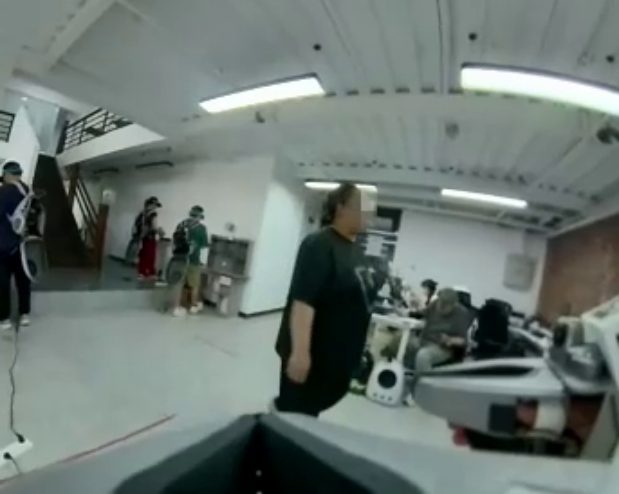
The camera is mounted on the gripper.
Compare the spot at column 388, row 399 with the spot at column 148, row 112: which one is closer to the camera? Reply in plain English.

The spot at column 388, row 399 is closer.

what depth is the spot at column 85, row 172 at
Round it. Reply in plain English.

Approximately 4.6 metres.

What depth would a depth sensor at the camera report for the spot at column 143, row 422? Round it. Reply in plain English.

I'd say 1.2 metres.

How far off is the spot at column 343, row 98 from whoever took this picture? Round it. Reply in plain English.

Around 2.9 metres.

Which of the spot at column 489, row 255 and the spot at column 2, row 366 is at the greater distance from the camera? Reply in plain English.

The spot at column 489, row 255 is farther.

